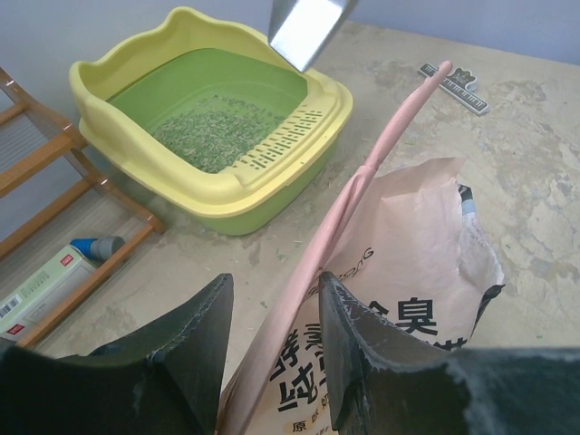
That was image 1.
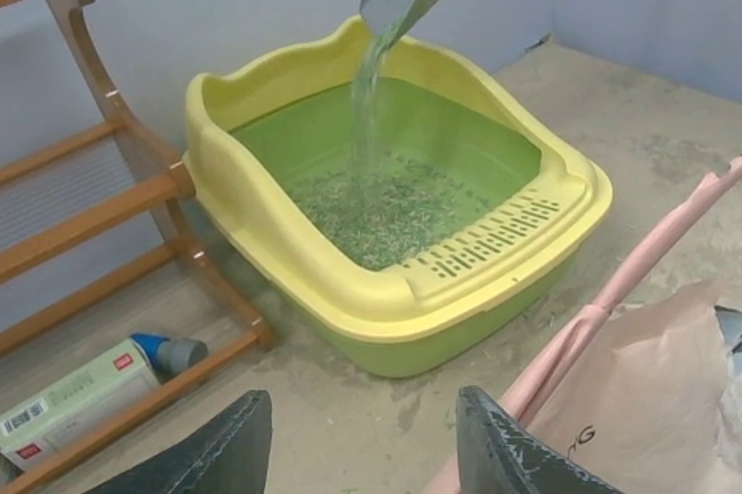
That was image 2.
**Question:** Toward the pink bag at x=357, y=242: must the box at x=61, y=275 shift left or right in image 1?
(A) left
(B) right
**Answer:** B

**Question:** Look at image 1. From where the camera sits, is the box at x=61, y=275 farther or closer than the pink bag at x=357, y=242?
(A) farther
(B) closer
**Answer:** A

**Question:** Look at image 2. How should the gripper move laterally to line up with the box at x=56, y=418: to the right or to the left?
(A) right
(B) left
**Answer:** B

